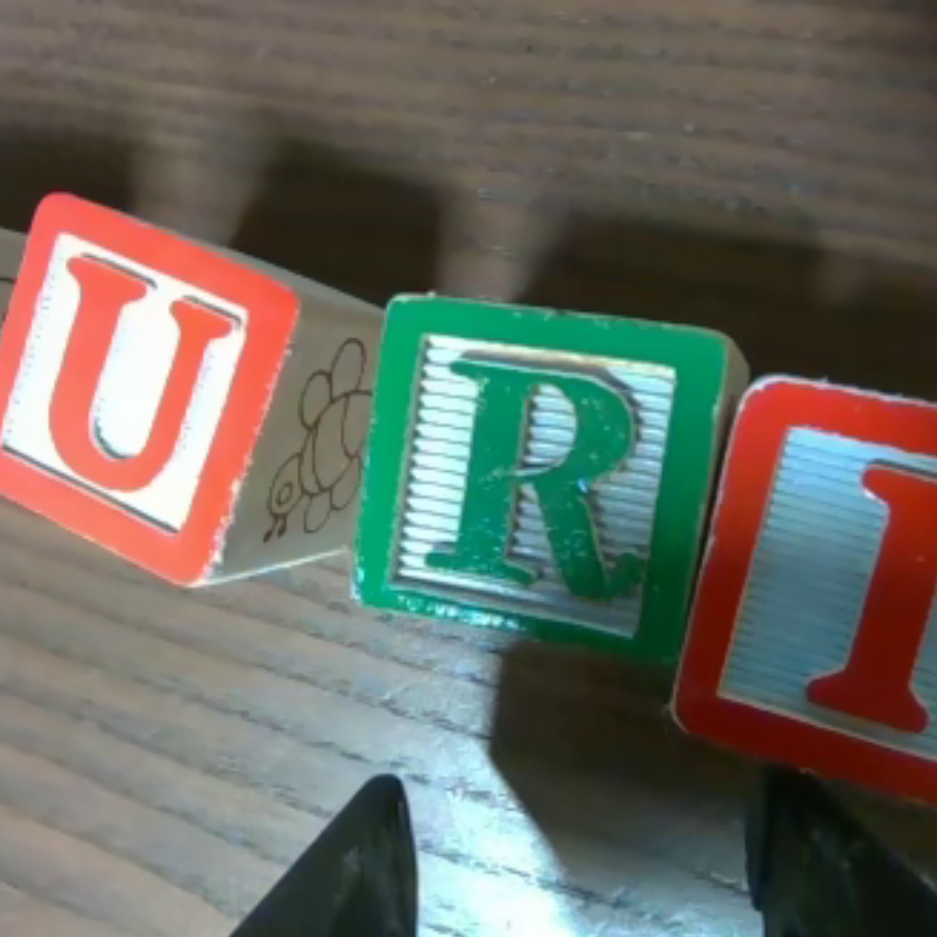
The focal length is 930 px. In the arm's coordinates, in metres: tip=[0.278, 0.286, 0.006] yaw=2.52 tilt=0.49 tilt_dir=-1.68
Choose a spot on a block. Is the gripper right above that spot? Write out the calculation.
Block: pixel (929, 525)
Spot straight below the gripper: (595, 802)
Gap right in the image: about 0.033 m
Gap up in the image: about 0.035 m
Image right, in the arm's axes = (cos(yaw), sin(yaw)) = (cos(2.52), sin(2.52)) = (-0.813, 0.582)
Image up, in the arm's axes = (-sin(yaw), cos(yaw)) = (-0.582, -0.813)
Move = gap right * image right + gap up * image up = 0.033 * (-0.813, 0.582) + 0.035 * (-0.582, -0.813) = (-0.047, -0.009) m
Target = tip + move = (0.278, 0.286) + (-0.047, -0.009) = (0.231, 0.277) m
Length of the move = sqrt((-0.047)^2 + (-0.009)^2) = 0.048 m
Lined up (within 0.02 m)? 0.048 >= 0.02, so no
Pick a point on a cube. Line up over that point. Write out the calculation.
Cube: pixel (179, 391)
Spot straight below the gripper: (595, 802)
Gap right in the image: about -0.033 m
Gap up in the image: about 0.046 m
Image right, in the arm's axes = (cos(yaw), sin(yaw)) = (cos(2.52), sin(2.52)) = (-0.813, 0.582)
Image up, in the arm's axes = (-sin(yaw), cos(yaw)) = (-0.582, -0.813)
Move = gap right * image right + gap up * image up = -0.033 * (-0.813, 0.582) + 0.046 * (-0.582, -0.813) = (0.000, -0.057) m
Target = tip + move = (0.278, 0.286) + (0.000, -0.057) = (0.278, 0.229) m
Length of the move = sqrt(0.000^2 + (-0.057)^2) = 0.057 m
Lined up to begin with (within 0.02 m)? 0.057 >= 0.02, so no
